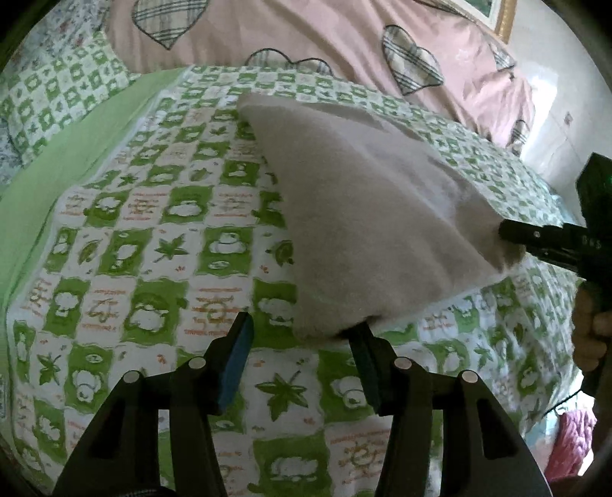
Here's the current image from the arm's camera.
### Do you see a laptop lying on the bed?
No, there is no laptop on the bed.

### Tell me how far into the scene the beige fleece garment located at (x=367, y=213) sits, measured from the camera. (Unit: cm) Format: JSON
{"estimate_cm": 13.4}

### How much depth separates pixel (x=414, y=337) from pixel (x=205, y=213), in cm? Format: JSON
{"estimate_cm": 2.9}

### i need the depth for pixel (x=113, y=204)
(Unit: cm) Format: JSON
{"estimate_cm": 15.8}

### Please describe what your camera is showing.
A folded beige piece of fabric lies on a bed with a green-and-white patterned cover, with black gripper fingers near it and pink cloth with plaid hearts behind.

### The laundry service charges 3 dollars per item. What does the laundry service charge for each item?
3 dollars

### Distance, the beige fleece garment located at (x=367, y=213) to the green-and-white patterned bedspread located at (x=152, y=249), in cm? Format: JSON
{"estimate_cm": 14.6}

